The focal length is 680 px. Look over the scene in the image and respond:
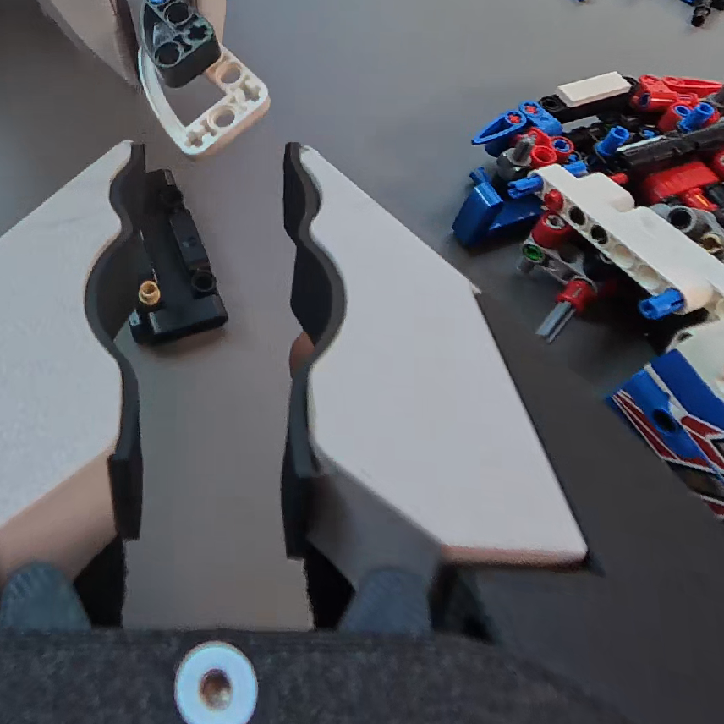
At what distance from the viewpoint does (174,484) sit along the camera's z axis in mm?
175

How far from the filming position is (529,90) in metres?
0.26

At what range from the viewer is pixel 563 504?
0.08 meters

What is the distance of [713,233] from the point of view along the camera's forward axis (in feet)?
0.65

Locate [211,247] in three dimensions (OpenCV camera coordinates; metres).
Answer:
(-0.047, -0.036, 0.205)

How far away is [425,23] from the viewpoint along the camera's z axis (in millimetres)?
270

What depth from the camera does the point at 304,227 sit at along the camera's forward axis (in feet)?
0.34

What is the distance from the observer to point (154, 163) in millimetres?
213

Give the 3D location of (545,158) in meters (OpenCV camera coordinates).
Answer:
(0.055, -0.065, 0.219)

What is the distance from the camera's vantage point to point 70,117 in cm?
21.3

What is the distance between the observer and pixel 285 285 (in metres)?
0.20
